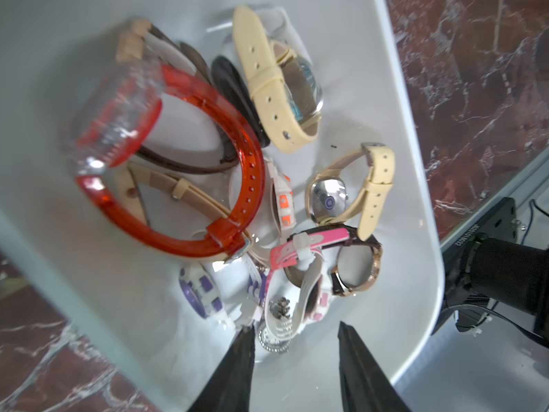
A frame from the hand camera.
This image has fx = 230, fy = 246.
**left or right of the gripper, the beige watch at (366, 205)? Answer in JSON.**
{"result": "right"}

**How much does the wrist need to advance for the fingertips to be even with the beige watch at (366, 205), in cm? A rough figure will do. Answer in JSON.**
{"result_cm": 6}

